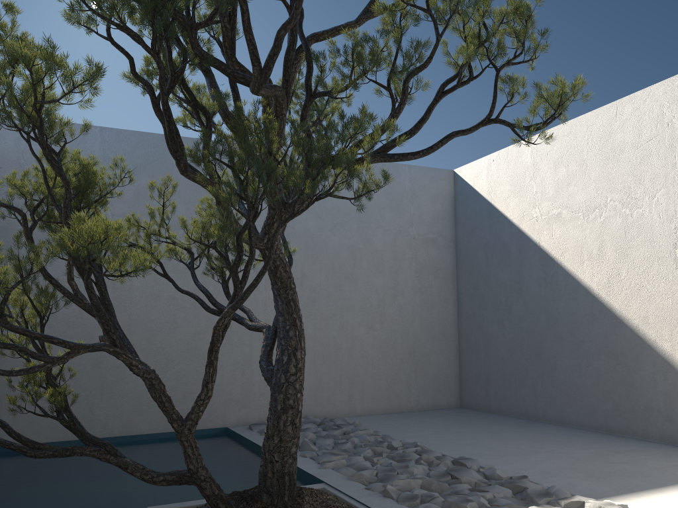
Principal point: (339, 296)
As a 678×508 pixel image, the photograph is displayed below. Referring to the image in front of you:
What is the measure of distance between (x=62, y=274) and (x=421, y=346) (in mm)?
3690

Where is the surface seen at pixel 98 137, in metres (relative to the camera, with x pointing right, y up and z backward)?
(-2.15, 1.42, -5.22)

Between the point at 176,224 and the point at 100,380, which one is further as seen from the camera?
the point at 176,224

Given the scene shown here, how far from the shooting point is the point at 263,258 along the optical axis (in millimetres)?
2817

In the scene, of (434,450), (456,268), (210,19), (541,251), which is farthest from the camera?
(456,268)

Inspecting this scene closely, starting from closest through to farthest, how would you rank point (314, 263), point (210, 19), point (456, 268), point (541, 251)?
point (210, 19) < point (541, 251) < point (314, 263) < point (456, 268)

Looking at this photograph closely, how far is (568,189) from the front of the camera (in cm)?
529

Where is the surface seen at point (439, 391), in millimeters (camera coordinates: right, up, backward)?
(1127, -1066, -6582)

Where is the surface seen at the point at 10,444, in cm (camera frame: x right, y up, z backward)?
(-127, -58, -227)

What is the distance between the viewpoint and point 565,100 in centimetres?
227

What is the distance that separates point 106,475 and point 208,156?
2664 mm

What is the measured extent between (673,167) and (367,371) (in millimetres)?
3364

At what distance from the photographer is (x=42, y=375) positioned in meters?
2.69

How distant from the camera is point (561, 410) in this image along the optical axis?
5330mm

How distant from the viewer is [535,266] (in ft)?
18.5

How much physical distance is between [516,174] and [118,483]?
4554mm

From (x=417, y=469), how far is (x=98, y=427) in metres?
2.96

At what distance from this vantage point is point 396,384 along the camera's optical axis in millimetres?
6355

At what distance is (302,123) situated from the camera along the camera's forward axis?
2.21 metres

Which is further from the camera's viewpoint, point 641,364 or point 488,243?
point 488,243

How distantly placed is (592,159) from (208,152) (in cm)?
405

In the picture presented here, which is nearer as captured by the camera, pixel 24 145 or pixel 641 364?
pixel 641 364

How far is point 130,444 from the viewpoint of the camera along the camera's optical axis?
502 centimetres
